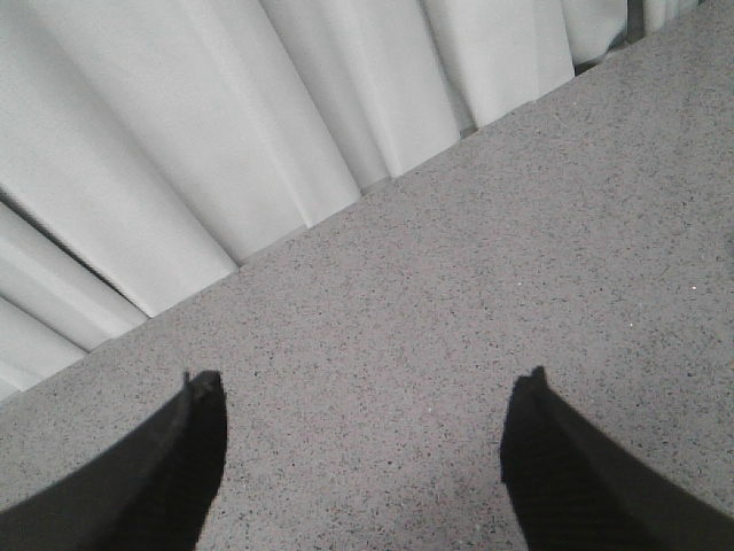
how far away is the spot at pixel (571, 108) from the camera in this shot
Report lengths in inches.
Its depth is about 24.5 in.
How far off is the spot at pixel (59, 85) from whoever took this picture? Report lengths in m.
0.430 m, roughly.
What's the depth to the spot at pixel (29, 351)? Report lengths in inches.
It's 21.9 in away.
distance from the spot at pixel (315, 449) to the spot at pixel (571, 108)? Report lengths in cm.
The distance is about 44.4 cm.
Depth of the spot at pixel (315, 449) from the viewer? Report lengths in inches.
I'd say 18.3 in.
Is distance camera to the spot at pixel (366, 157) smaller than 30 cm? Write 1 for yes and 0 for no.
0
